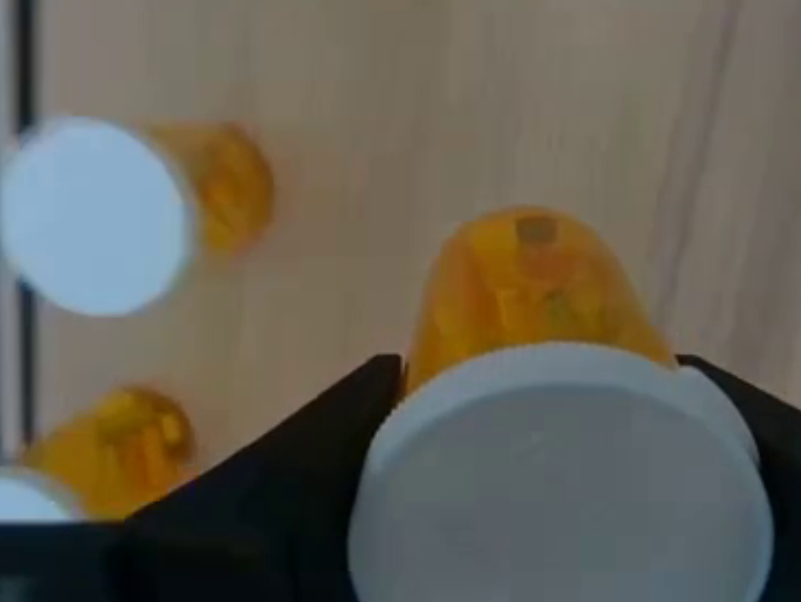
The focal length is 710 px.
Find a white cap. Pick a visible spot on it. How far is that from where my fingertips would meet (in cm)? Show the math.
Where the fingertips would meet: pixel (545, 395), depth: about 11.0 cm
White cap: pixel (559, 526), depth: about 7.1 cm
Forward = object depth - fingertip depth = 7.1 - 11.0 = -3.9 cm
Right of the fingertips: about -0.2 cm
Down from the fingertips: about 0.6 cm
Total distance = sqrt(forward^2 + right^2 + down^2) = sqrt((-3.9)^2 + (-0.2)^2 + 0.6^2) = 4.0 cm
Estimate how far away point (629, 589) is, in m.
0.073
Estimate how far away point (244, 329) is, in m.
0.226
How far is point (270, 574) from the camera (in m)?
0.054
